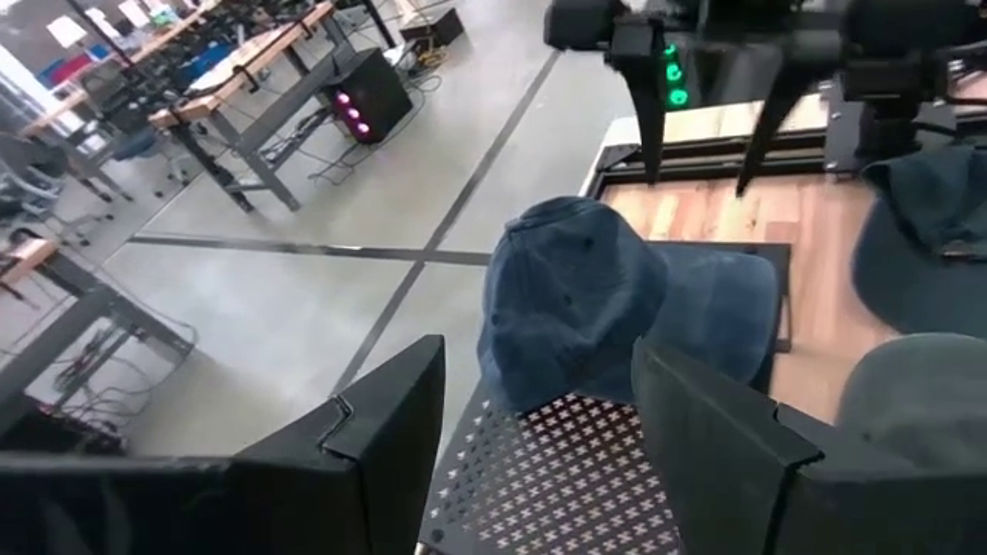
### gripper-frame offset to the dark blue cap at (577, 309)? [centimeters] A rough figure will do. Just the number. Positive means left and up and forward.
[-5, -10, 27]

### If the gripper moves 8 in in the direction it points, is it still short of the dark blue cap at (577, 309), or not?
yes

